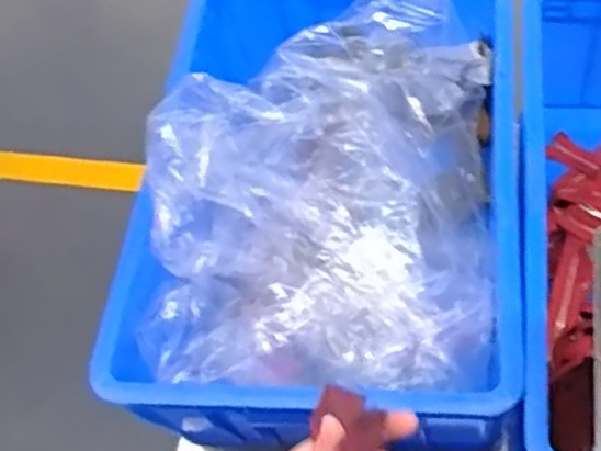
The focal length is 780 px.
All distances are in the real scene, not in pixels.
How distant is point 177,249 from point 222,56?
12.91 inches

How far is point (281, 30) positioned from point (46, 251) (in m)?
1.07

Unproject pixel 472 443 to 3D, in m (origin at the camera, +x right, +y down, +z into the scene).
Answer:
(0.178, 0.225, 0.808)

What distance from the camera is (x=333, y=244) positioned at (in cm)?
82.1

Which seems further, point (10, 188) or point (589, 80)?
point (10, 188)

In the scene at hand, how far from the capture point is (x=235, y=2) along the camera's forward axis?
946 mm

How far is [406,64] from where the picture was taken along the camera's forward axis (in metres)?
0.94

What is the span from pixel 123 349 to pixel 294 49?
14.56 inches

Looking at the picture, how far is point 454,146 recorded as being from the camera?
959mm

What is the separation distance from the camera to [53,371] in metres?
1.87

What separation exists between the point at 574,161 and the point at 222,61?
0.45 metres

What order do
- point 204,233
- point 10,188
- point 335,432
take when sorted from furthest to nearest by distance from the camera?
point 10,188 → point 204,233 → point 335,432

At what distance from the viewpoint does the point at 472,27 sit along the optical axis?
37.17 inches

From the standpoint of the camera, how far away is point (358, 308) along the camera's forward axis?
0.81 meters

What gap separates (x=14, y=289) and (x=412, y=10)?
1302 mm

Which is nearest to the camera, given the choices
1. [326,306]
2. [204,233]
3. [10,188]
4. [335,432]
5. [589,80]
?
[335,432]

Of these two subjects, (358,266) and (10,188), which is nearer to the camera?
(358,266)

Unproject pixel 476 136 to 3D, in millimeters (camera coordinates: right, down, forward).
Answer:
(215, -108, 931)

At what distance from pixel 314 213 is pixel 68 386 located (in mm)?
1231

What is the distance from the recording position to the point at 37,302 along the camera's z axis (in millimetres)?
1858

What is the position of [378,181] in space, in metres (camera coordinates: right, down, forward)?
(0.088, -0.049, 0.866)

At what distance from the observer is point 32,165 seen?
1855 millimetres

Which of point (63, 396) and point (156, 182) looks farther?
point (63, 396)
